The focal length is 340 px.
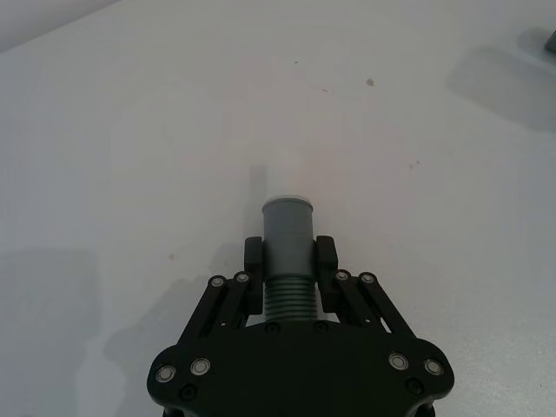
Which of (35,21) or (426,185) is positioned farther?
(35,21)

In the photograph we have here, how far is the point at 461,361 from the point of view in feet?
0.552

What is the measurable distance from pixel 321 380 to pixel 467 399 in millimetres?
116

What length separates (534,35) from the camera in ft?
0.852

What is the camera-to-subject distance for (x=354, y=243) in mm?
196

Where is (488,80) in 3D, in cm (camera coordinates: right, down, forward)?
(15.1, -9.3, 24.2)

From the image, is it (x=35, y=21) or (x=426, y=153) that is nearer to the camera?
(x=426, y=153)

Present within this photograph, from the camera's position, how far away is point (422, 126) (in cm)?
22.8

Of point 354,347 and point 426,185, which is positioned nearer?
point 354,347

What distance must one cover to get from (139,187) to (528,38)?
0.306 meters

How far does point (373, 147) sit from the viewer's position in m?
0.223

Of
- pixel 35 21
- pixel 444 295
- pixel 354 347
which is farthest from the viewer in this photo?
pixel 35 21

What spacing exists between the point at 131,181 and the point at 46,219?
5.8 cm

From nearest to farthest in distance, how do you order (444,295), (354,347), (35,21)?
(354,347)
(444,295)
(35,21)

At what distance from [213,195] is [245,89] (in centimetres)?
8.6

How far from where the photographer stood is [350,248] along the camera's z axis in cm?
19.6

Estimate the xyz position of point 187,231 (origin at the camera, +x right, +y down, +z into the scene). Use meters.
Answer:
(-0.055, 0.013, 0.207)

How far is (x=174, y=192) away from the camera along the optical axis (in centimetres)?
21.9

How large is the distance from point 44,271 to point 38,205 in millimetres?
47

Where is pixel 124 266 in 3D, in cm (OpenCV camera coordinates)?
(-8.9, 3.3, 19.9)

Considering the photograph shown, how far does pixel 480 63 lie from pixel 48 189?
31.6cm

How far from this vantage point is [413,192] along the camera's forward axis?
0.208m

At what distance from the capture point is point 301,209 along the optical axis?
170 millimetres
